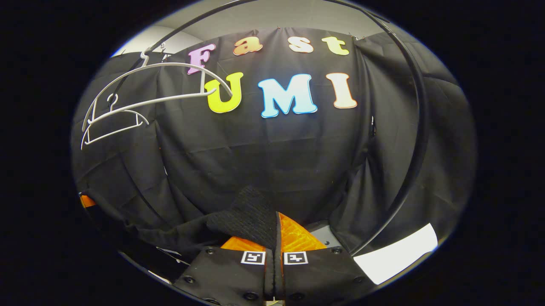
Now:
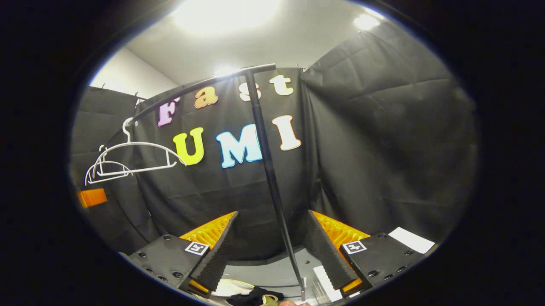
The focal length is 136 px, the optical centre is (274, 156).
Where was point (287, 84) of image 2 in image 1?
[341, 46]
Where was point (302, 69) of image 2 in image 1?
[355, 38]
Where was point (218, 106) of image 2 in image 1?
[263, 54]
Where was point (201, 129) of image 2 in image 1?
[240, 74]
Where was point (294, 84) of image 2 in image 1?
[349, 48]
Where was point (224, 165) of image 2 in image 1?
[264, 114]
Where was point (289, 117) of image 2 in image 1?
[345, 76]
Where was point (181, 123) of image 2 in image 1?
[216, 69]
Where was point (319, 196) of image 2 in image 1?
[361, 168]
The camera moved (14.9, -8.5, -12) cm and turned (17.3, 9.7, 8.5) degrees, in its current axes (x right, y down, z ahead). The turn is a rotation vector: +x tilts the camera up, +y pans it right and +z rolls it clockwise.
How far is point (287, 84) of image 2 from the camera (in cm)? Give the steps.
Match in image 1: (341, 46)
Lens distortion: too large to triangulate
Depth by eye ≈ 108.3 cm
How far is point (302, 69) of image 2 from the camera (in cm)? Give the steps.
Match in image 1: (355, 38)
Lens distortion: too large to triangulate
Depth by eye ≈ 112.9 cm
